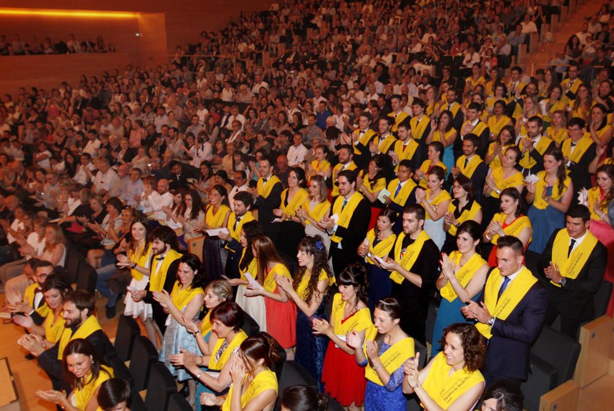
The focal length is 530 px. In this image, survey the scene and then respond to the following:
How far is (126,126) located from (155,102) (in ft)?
7.74

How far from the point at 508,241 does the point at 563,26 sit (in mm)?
11712

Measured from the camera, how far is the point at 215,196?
613 cm

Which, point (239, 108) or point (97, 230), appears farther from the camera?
point (239, 108)

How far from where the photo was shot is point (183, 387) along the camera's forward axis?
4.90 m

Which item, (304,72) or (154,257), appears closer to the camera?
(154,257)

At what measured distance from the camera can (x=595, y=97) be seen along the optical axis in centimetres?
841

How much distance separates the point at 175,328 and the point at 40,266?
6.08 feet

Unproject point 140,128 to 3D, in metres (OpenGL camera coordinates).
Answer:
(-3.71, 1.71, -11.82)

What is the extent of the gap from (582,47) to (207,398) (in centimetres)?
1079

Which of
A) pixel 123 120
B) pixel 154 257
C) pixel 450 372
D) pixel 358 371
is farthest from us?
pixel 123 120

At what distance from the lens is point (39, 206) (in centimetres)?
877

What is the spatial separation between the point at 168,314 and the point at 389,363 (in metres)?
2.36

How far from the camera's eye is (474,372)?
3119 millimetres

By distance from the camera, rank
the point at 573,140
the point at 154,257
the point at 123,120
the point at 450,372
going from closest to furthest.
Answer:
the point at 450,372
the point at 154,257
the point at 573,140
the point at 123,120

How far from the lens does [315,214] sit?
19.0 ft

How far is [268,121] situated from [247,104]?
2.69m

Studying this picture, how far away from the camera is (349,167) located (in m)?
6.77

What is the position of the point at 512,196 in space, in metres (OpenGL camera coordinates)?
(1.83, 0.08, -4.70)

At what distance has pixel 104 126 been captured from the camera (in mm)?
12781

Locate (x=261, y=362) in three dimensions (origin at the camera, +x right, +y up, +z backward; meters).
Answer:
(-0.28, -0.98, -3.30)

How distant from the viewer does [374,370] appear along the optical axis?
3436mm

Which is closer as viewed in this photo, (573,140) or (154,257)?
(154,257)
